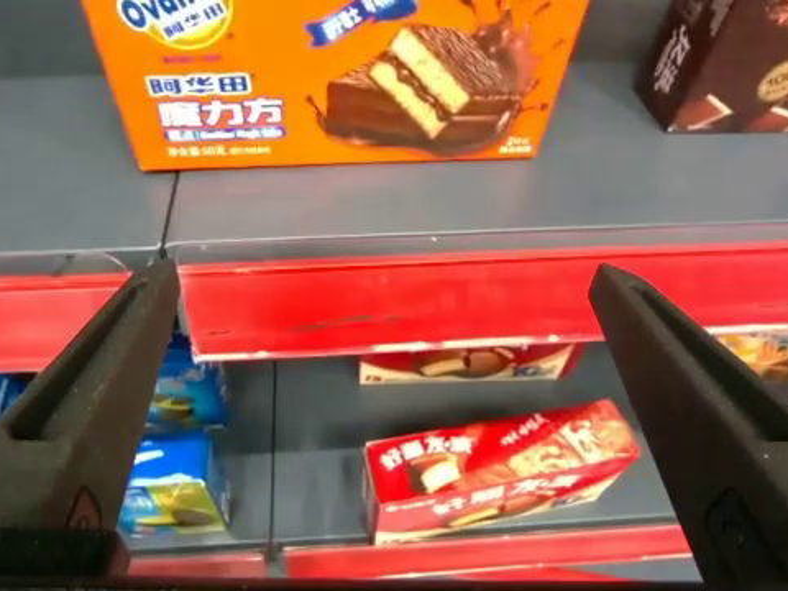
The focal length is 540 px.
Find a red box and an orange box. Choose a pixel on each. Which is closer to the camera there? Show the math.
Red box: pixel (501, 468), depth ≈ 44.8 cm
Orange box: pixel (337, 74), depth ≈ 21.2 cm
Compare the depths: 21.2 < 44.8
Closer: orange box
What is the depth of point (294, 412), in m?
0.586
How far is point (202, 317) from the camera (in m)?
0.214
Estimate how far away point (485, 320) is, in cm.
22.7
